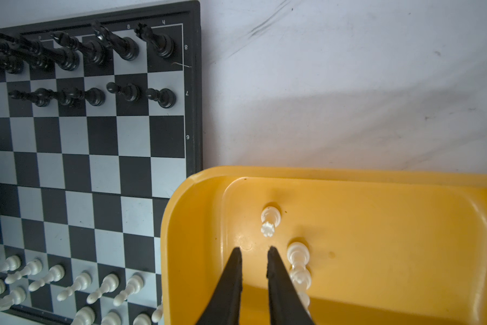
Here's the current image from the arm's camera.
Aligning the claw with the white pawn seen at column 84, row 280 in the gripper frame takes 18 centimetres left and 11 centimetres down.
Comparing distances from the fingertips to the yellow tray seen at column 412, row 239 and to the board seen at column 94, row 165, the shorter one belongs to the yellow tray.
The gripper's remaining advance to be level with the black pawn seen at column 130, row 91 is 10 centimetres.
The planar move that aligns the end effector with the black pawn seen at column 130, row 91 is 10 centimetres left and 6 centimetres up.
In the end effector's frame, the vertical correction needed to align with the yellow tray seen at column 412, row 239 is 4 centimetres down.
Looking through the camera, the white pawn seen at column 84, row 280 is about 19 centimetres away.
